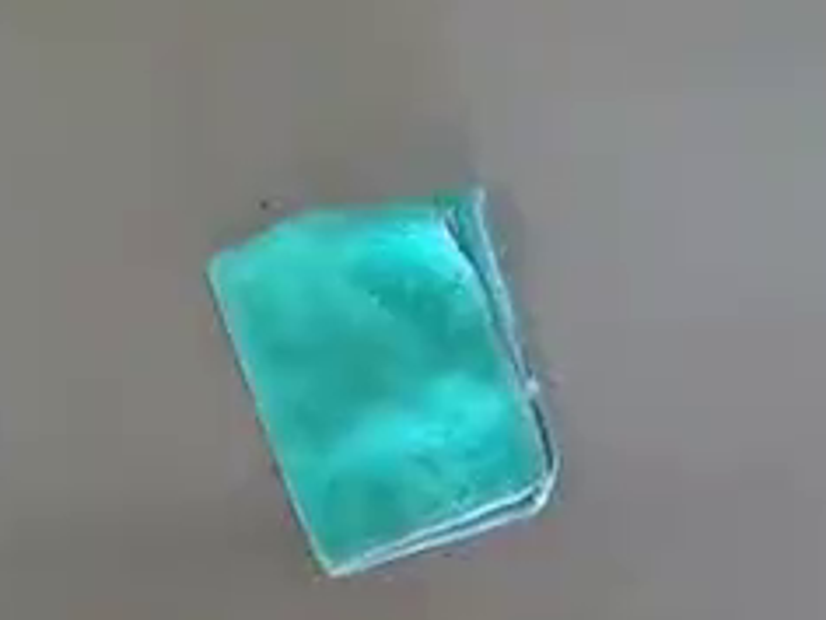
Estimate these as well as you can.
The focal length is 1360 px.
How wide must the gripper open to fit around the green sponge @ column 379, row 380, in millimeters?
118
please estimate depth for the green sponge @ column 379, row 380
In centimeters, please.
57
